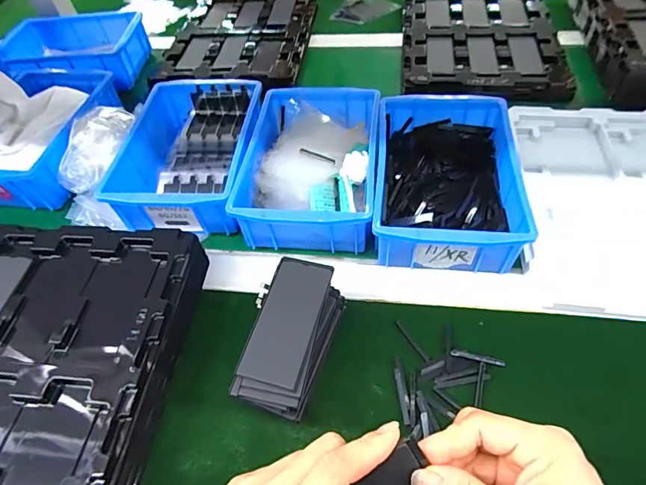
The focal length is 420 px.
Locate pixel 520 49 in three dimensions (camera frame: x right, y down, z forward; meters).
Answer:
(0.281, -0.275, 0.593)

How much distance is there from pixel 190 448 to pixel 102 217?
0.266 metres

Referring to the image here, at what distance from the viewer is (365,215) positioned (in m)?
0.361

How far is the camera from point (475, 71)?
0.575 meters

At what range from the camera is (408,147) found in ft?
1.499

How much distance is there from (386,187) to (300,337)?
197 mm

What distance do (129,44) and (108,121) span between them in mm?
214

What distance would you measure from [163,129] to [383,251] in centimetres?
32.5

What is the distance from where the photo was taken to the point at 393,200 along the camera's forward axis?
42.4cm

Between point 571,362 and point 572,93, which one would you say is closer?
point 571,362

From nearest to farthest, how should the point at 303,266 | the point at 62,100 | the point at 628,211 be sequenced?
the point at 303,266 < the point at 628,211 < the point at 62,100

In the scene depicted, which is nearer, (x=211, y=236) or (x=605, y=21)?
(x=211, y=236)

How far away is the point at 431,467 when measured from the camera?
0.741ft

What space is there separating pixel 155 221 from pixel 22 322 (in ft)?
0.468

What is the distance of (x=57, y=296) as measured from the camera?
1.197ft

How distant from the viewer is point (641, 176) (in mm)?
441

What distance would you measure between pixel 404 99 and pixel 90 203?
365mm

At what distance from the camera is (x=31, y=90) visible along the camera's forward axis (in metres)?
0.532

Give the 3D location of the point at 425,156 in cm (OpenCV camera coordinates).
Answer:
(11.2, -9.3, 45.0)

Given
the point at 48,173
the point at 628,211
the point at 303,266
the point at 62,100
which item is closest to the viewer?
the point at 303,266

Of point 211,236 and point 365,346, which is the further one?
point 211,236

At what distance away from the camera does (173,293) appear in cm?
35.3

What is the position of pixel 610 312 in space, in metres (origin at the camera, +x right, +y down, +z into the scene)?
(0.240, 0.058, 0.346)
